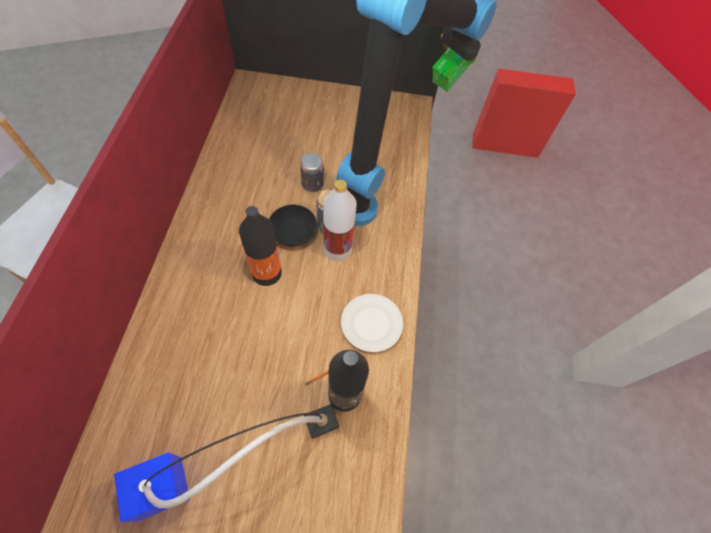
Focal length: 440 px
The distance of the bowl at (293,225) from the bottle at (260,247) is about 0.31 m.
The estimated depth of the jar at (312,172) from the camera is 1.39 m.
A string stretched from the jar at (312,172) to the point at (265,278) would measure 0.38 m.
